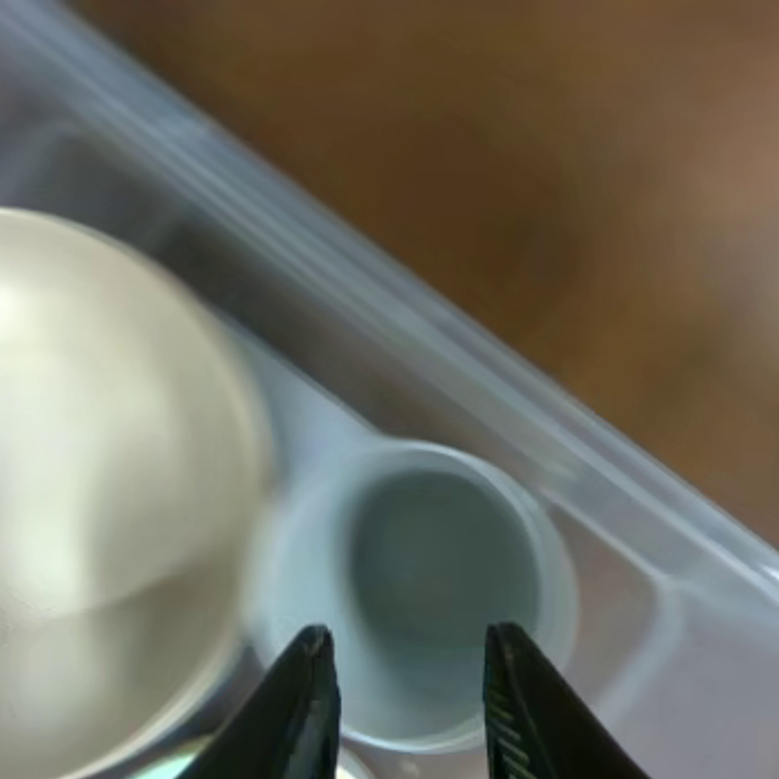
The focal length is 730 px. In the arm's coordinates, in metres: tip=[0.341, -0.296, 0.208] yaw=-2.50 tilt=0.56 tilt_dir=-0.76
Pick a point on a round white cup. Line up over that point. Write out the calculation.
Round white cup: at (411, 553)
Where the gripper would land: (468, 537)
Offset right in the image ≈ -0.023 m
Offset up in the image ≈ -0.008 m
Image right, in the arm's axes = (cos(yaw), sin(yaw)) = (cos(-2.50), sin(-2.50)) = (-0.801, -0.598)
Image up, in the arm's axes = (-sin(yaw), cos(yaw)) = (0.598, -0.801)
Move = offset right × image right + offset up × image up = -0.023 × (-0.801, -0.598) + (-0.008) × (0.598, -0.801) = (0.014, 0.020) m
New position = tip + move = (0.341, -0.296) + (0.014, 0.020) = (0.355, -0.276) m
Length of the move = √(0.014² + 0.020²) = 0.024 m
Lined up before moving (within 0.02 m)? 0.024 ≥ 0.02, so no
